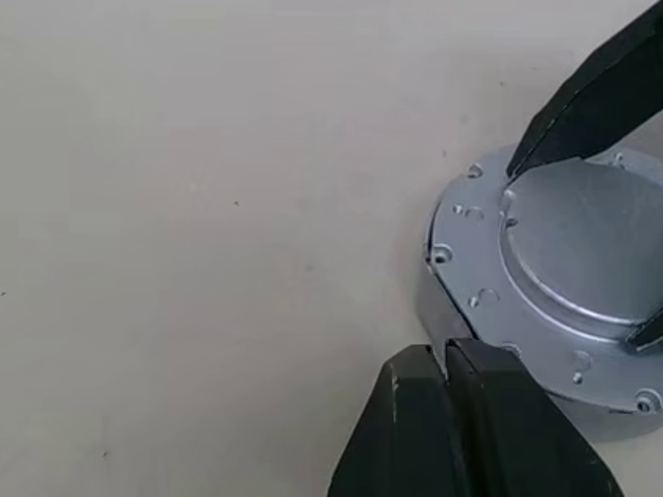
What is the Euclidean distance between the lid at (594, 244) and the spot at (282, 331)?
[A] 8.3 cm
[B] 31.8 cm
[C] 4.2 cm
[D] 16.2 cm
A
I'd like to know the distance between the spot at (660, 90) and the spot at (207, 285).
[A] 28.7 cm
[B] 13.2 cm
B
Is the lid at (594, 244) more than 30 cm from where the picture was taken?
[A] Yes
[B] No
B
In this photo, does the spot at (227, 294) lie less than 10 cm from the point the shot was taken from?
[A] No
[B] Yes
A
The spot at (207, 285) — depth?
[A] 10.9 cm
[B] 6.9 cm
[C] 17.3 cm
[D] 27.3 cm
C
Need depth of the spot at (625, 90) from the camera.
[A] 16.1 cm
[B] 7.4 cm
A
